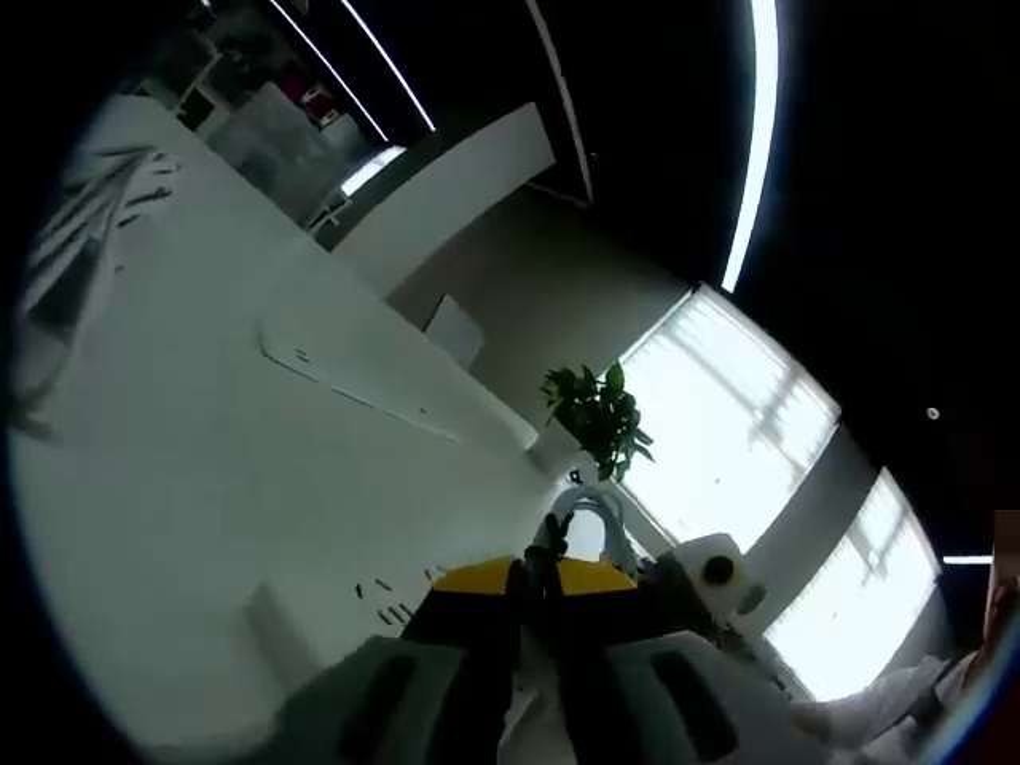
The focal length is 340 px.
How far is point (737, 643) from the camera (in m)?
1.490
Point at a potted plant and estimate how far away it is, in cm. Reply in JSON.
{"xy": [600, 415], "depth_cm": 88.5}
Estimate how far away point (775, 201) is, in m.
1.430
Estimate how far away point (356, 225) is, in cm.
196.9
